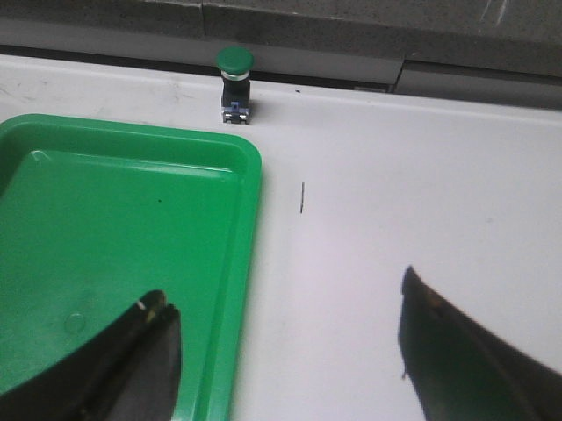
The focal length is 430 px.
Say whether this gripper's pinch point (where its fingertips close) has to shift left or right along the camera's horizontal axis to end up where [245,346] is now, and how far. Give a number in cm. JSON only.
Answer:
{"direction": "left", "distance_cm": 2.9}

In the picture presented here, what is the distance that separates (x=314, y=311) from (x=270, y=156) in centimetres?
17.5

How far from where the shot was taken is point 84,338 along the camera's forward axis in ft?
1.108

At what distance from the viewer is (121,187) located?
0.423 m

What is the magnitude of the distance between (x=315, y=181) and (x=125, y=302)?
8.39 inches

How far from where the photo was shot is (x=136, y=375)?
0.088 meters

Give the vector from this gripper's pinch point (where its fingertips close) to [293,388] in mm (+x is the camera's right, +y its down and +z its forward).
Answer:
(9, 110, 212)

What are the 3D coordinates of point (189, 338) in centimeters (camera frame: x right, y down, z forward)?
(-7.0, 11.0, 34.3)

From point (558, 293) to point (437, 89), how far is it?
268 millimetres

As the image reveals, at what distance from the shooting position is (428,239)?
414 millimetres

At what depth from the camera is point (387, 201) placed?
43.8cm

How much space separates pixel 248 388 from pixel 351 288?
121mm

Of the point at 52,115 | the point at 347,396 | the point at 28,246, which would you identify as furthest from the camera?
the point at 52,115

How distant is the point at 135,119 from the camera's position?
1.574 ft

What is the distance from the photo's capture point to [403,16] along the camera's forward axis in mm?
460

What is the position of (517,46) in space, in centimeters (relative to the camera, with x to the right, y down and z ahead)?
(24.9, -16.1, 45.4)

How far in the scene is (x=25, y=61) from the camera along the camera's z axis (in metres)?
0.520

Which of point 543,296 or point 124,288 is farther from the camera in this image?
point 543,296

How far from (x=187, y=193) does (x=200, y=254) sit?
70 millimetres

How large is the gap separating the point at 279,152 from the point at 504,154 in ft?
0.824

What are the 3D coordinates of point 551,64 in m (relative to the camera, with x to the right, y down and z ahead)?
(0.293, -0.146, 0.469)

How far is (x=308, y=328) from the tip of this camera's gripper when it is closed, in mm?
251

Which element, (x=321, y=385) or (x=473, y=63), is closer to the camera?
(x=321, y=385)

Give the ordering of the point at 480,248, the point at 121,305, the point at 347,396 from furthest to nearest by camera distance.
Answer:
1. the point at 480,248
2. the point at 121,305
3. the point at 347,396

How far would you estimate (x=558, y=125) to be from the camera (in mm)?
519

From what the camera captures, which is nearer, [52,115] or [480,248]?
[480,248]

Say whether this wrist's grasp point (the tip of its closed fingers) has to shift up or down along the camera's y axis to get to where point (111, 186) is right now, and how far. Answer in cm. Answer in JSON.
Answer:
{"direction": "up", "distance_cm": 4.6}
